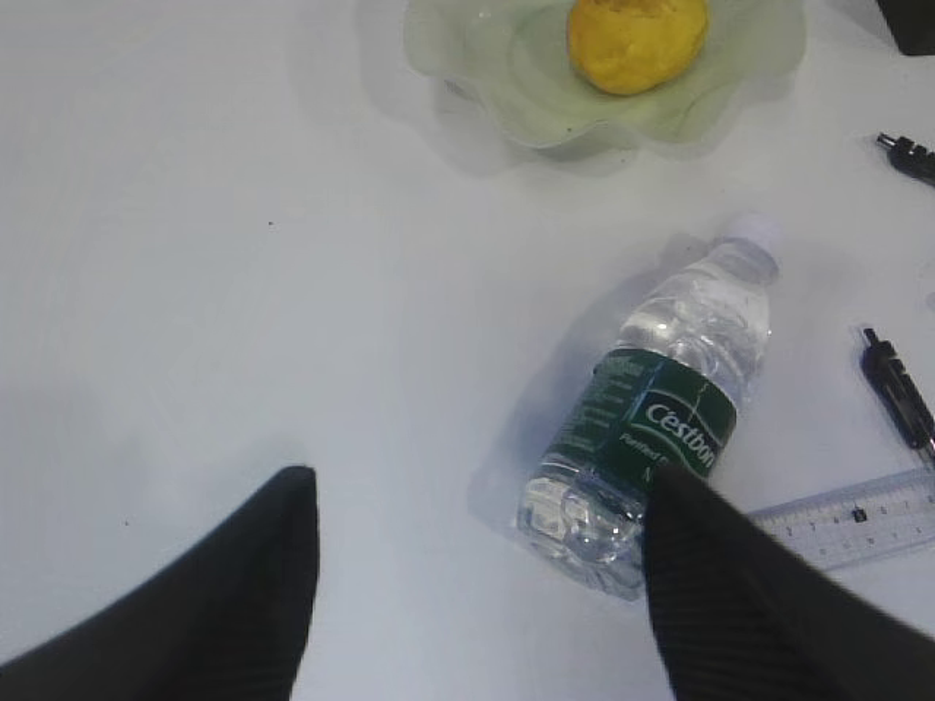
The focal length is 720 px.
Looking through the wrist camera, the vertical separation between the gripper's forward line and the pear is 3.1 in up.
Looking through the wrist camera, the vertical separation between the gripper's forward line and the plate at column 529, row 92 is 1.9 in up.
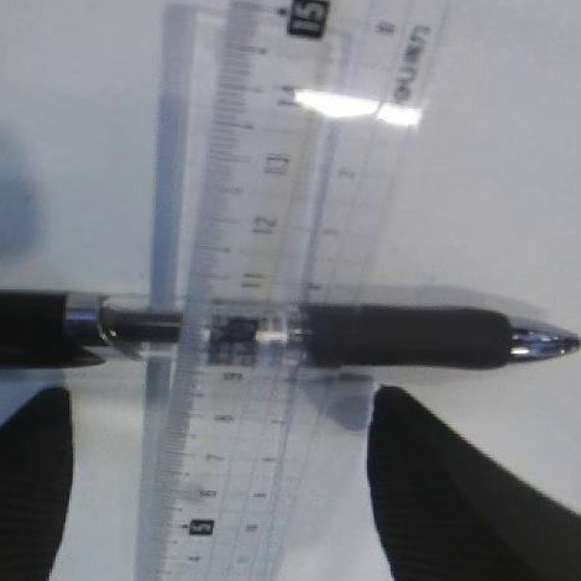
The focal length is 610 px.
Looking through the wrist camera, the vertical separation between the gripper's forward line and the black pen at column 396, row 338 is 0.8 in up.
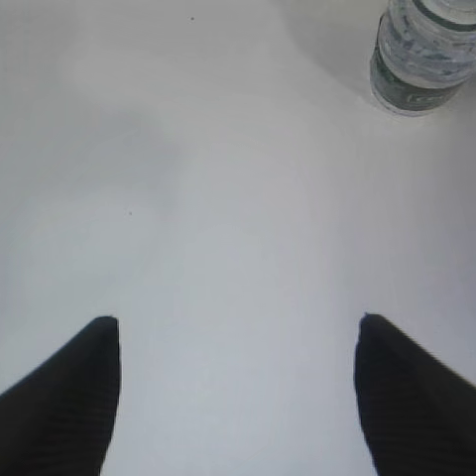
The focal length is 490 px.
Looking through the wrist camera, the vertical separation between the gripper's forward line and the bottle at column 431, row 56 is 2.5 in up.
